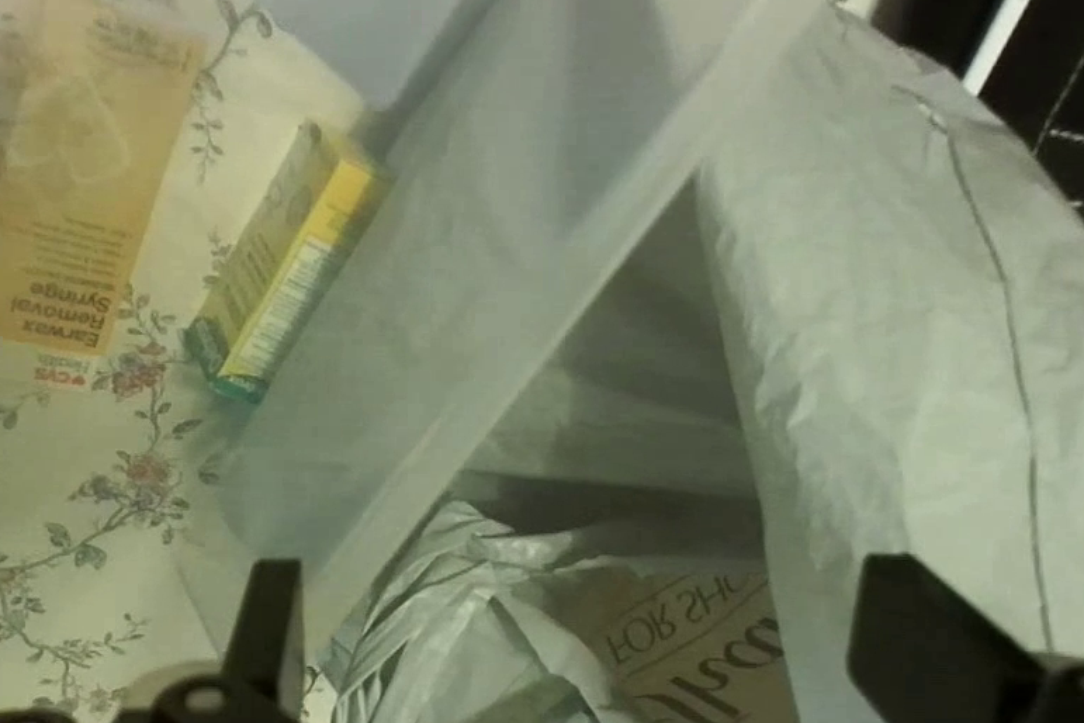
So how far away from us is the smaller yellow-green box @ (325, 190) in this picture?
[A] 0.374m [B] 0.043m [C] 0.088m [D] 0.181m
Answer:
A
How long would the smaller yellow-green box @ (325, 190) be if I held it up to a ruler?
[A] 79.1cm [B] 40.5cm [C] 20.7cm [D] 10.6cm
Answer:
D
